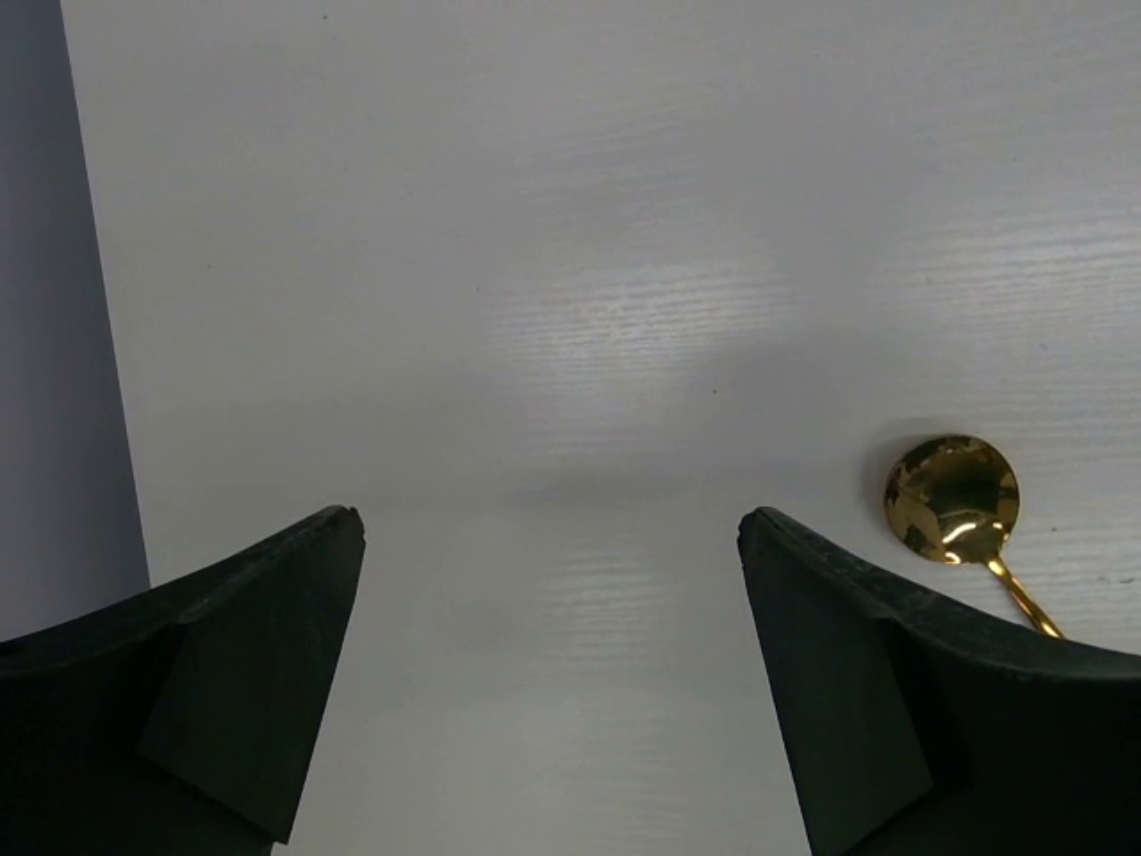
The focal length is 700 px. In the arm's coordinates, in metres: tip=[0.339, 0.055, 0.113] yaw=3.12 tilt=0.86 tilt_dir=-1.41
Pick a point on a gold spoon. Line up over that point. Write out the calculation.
Gold spoon: pixel (954, 498)
Going straight down, the gripper lands at: (618, 468)
Offset right in the picture ≈ 0.103 m
Offset up in the picture ≈ -0.006 m
Picture right, in the arm's axes = (cos(yaw), sin(yaw)) = (cos(3.12), sin(3.12)) = (-1.000, 0.022)
Picture up, in the arm's axes = (-sin(yaw), cos(yaw)) = (-0.022, -1.000)
Move = offset right · picture right + offset up · picture up = 0.103 · (-1.000, 0.022) + (-0.006) · (-0.022, -1.000) = (-0.103, 0.008) m
New position = tip + move = (0.339, 0.055) + (-0.103, 0.008) = (0.236, 0.063) m
Distance to move = √((-0.103)² + 0.008²) = 0.103 m
Lined up before the move (within 0.02 m)? 0.103 ≥ 0.02, so no
